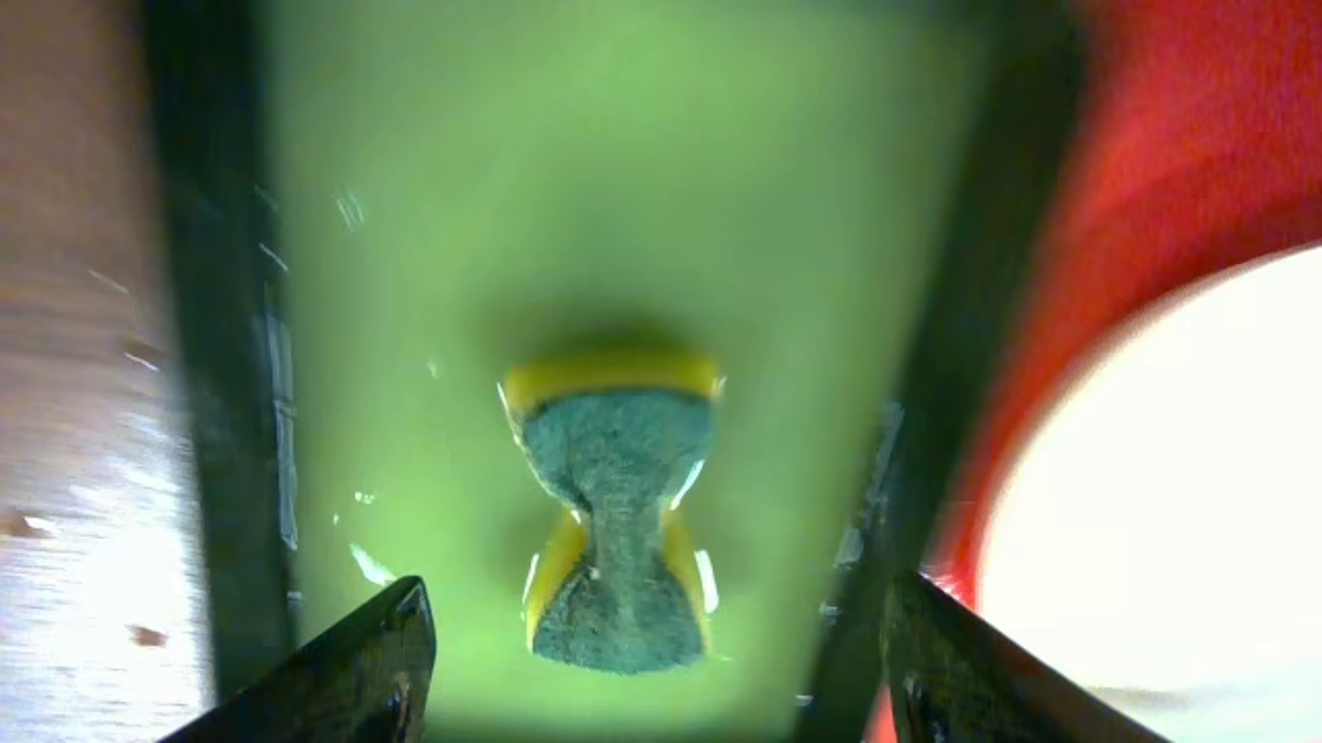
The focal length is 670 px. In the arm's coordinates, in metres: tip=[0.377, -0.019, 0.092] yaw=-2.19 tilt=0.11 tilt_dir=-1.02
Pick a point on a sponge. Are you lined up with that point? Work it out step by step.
Sponge: pixel (612, 411)
Spot straight below the gripper: (647, 419)
Offset right in the picture ≈ -0.008 m
Offset up in the picture ≈ 0.001 m
Picture right, in the arm's axes = (cos(yaw), sin(yaw)) = (cos(-2.19), sin(-2.19)) = (-0.580, -0.814)
Picture up, in the arm's axes = (-sin(yaw), cos(yaw)) = (0.814, -0.580)
Move = offset right × picture right + offset up × picture up = -0.008 × (-0.580, -0.814) + 0.001 × (0.814, -0.580) = (0.005, 0.006) m
Goal = tip + move = (0.377, -0.019) + (0.005, 0.006) = (0.382, -0.013) m
Length of the move = √(0.005² + 0.006²) = 0.008 m
Lined up (within 0.02 m)? 0.008 < 0.02, so yes
